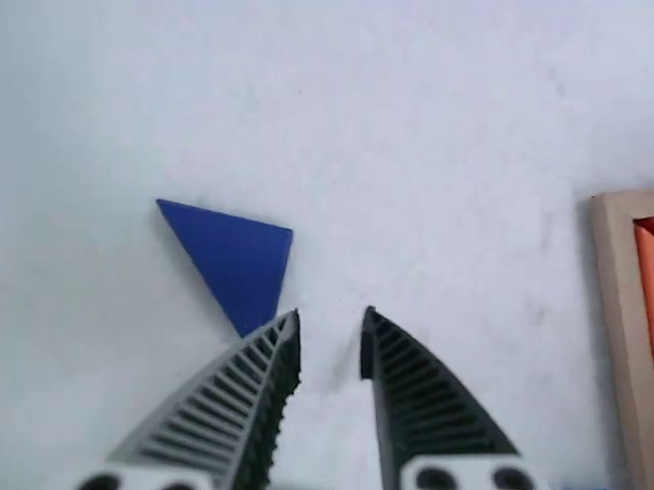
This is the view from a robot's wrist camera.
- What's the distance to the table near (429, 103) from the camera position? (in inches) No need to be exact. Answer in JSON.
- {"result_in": 6}
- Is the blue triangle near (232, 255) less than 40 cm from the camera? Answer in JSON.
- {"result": true}
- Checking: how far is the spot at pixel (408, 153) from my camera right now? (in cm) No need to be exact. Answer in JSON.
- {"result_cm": 16}
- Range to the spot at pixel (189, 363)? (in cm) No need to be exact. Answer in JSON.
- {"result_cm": 15}
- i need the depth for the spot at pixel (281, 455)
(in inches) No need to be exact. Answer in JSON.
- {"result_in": 6}
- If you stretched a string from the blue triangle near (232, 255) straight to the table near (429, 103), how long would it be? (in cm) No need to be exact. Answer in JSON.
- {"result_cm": 9}
